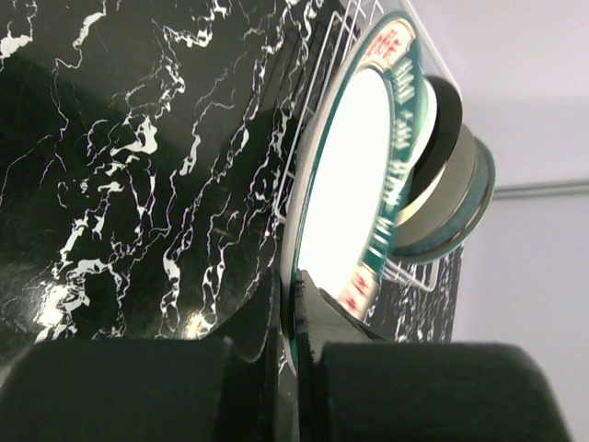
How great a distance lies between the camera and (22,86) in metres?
0.298

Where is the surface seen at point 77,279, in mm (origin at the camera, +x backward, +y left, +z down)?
(-323, 198, 50)

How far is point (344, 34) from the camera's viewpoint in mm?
621

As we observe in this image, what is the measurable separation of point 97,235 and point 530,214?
39.61 inches

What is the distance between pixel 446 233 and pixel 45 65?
473 millimetres

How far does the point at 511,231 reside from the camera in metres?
0.951

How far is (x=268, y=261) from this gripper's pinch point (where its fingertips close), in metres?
0.341

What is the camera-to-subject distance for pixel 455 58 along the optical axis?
0.662 meters

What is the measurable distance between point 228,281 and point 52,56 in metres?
0.285

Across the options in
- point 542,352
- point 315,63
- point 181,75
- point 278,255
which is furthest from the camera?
point 542,352

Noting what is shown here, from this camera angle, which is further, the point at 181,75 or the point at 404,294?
the point at 404,294

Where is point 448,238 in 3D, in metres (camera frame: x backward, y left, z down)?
(-0.477, -0.204, 0.018)

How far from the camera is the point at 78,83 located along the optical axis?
32.8cm

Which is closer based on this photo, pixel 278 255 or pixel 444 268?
pixel 278 255

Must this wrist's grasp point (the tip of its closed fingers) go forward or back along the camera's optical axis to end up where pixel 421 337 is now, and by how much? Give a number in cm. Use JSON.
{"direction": "back", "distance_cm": 11.5}

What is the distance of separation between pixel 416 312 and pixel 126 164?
26.03 inches

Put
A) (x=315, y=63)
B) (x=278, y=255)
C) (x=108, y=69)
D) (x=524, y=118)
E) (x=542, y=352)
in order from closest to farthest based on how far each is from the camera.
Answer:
(x=108, y=69)
(x=278, y=255)
(x=315, y=63)
(x=524, y=118)
(x=542, y=352)

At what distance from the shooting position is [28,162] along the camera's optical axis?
0.300 meters

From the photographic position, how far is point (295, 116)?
53.3 cm

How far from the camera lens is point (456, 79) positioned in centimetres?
70.6

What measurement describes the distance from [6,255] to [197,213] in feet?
0.584

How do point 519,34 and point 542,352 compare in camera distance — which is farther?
point 542,352

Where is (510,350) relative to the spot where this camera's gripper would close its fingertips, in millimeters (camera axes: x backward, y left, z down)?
(115, -23, -7)

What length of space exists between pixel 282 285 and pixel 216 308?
1.086ft

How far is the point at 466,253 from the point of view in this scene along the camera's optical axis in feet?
3.288

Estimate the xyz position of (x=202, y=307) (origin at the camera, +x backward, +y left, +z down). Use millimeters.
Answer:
(-413, 108, 95)

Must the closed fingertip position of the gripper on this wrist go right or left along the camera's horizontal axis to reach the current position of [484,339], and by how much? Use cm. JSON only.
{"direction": "right", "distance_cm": 2.0}
